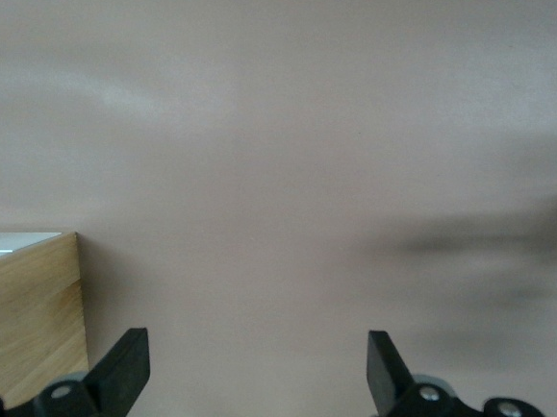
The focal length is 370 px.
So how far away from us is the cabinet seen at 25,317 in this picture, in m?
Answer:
0.465 metres
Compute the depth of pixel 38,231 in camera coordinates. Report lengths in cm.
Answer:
56.8 centimetres
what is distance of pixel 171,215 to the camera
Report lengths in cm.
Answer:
55.5 centimetres
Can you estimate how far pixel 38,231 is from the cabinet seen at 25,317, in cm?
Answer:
15.2 centimetres
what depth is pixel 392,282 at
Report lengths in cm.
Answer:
55.6 centimetres
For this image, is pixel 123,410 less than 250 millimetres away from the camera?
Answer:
yes
